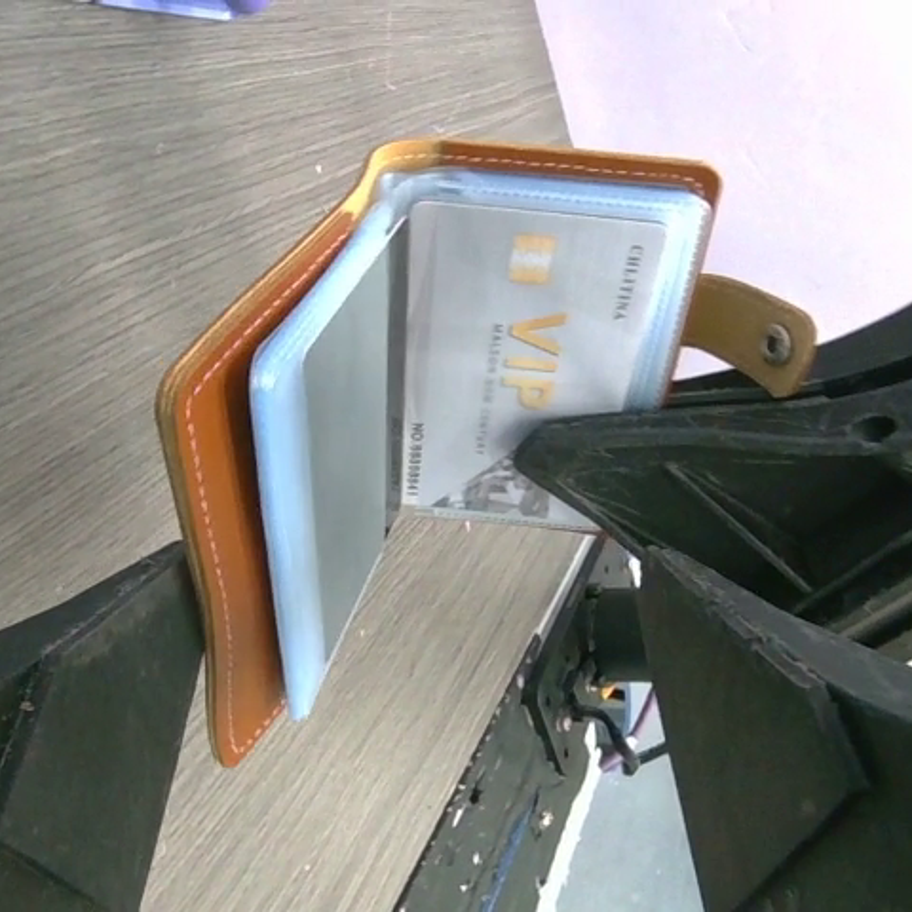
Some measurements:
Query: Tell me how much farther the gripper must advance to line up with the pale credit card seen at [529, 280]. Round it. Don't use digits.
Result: Six centimetres
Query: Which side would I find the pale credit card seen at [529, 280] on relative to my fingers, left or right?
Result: Right
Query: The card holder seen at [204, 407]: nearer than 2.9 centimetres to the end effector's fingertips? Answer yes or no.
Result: No
